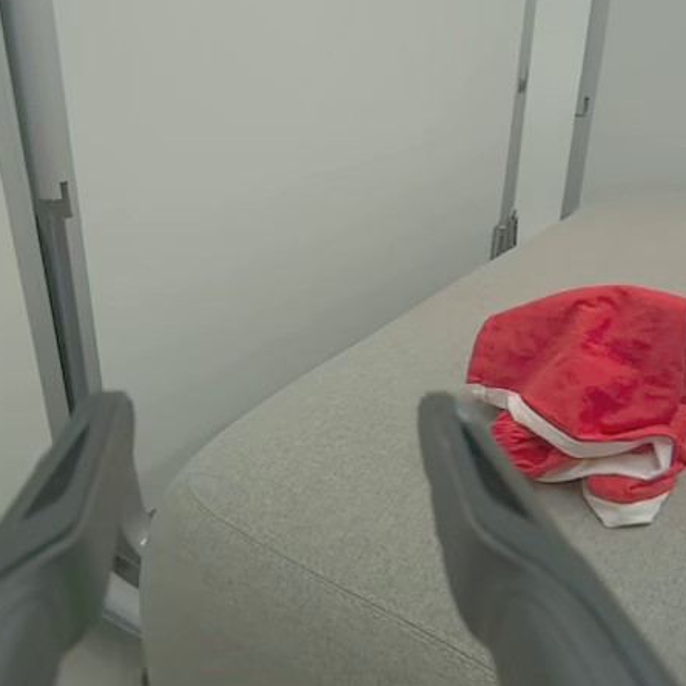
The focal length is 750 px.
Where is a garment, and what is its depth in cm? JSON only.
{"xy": [589, 355], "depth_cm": 47.6}
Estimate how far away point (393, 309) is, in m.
1.304
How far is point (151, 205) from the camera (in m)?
0.798
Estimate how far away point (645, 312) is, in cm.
46.4
